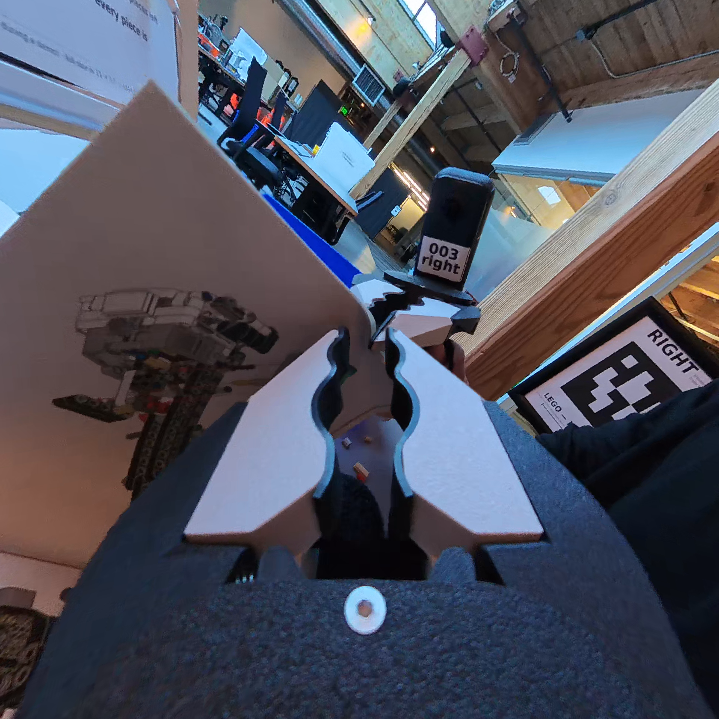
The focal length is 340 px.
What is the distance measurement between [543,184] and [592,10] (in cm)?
146.0

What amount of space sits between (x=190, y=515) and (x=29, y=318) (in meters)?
0.075

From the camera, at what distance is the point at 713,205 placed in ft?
2.339

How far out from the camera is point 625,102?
3.320 metres

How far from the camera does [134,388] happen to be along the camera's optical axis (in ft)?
0.393

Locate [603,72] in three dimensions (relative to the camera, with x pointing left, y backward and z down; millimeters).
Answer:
(-2624, -3724, -3065)

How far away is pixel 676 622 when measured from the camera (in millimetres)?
274

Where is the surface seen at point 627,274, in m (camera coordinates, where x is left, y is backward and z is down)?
(-0.616, -0.778, -0.192)

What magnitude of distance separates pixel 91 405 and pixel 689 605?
443mm

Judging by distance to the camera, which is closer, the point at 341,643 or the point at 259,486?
the point at 341,643

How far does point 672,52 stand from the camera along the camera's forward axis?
9.704 ft

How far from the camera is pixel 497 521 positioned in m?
0.064

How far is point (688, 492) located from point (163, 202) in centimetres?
47.2

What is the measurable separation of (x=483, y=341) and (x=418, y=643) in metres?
0.872

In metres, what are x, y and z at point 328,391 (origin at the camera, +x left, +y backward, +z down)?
(0.009, -0.102, 0.010)

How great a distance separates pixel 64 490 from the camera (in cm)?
13.7

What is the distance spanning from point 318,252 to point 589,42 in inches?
194.93

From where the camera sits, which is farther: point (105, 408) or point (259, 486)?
point (105, 408)

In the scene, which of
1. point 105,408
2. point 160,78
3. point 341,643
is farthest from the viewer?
point 160,78

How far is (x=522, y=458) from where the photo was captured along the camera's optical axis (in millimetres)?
77

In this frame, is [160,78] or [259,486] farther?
[160,78]

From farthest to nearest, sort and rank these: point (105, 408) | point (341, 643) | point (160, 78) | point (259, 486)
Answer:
point (160, 78) > point (105, 408) > point (259, 486) > point (341, 643)

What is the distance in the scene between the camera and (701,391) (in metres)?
0.396
